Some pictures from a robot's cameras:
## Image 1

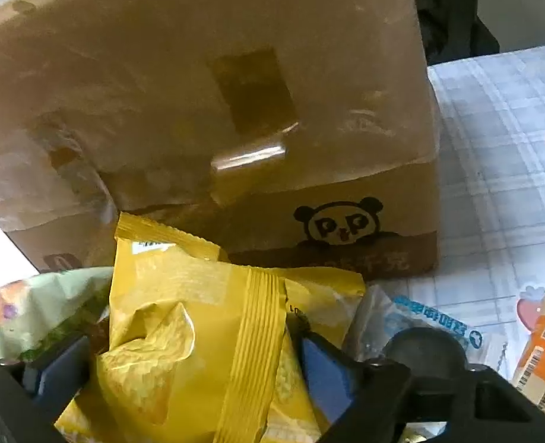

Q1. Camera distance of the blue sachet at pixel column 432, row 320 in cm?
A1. 22.0 centimeters

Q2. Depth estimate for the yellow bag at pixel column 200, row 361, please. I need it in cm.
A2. 11.4 centimeters

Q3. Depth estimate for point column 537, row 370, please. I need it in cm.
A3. 16.1 centimeters

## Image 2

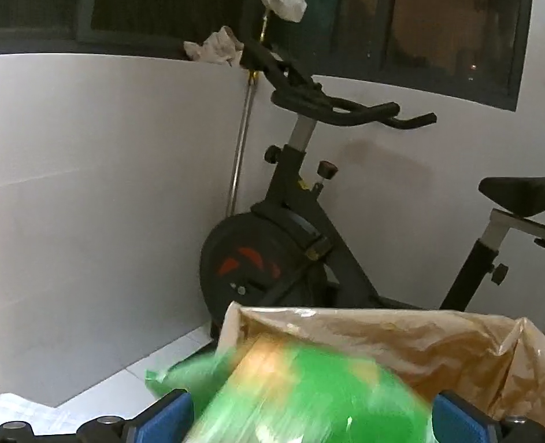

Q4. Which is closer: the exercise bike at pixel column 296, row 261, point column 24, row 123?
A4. Point column 24, row 123

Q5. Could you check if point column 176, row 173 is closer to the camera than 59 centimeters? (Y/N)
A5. N

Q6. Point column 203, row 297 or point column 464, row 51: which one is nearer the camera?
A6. Point column 464, row 51

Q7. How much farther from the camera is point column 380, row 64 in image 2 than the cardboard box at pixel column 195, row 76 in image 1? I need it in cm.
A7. 126.2 centimeters

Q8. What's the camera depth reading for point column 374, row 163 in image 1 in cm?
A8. 20.1 centimeters

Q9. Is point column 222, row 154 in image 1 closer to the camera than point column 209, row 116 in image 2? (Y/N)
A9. Y

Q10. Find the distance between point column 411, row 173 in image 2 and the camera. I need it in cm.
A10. 129.8 centimeters

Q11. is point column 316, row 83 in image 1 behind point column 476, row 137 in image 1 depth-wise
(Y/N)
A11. N

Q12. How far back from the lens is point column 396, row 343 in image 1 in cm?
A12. 20.3 centimeters

